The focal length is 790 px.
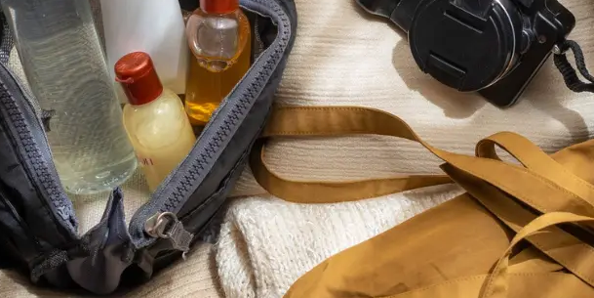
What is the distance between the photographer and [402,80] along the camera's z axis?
0.64 metres

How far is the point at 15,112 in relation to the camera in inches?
21.8

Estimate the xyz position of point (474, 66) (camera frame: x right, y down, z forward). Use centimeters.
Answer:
(13, -6, 60)

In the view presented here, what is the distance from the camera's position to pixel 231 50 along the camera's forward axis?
582 millimetres

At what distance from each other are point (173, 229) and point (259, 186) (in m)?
0.12

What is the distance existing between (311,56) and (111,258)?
22 centimetres

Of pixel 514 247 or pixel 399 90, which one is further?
pixel 399 90

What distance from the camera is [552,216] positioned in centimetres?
49

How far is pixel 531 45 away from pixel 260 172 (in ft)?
0.75

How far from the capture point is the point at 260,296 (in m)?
0.57

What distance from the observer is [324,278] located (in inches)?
20.8

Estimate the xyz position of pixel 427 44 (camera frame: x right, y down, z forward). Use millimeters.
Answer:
(101, -80, 608)

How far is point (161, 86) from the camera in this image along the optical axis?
55 centimetres

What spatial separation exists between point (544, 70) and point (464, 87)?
0.08 meters

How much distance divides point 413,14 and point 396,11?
0.05 feet

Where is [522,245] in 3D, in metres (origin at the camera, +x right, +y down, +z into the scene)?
(0.15, 0.06, 0.52)

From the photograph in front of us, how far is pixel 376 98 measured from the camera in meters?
0.63

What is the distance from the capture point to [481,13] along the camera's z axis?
58 cm

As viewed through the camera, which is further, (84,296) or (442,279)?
(84,296)

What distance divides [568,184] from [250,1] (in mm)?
260
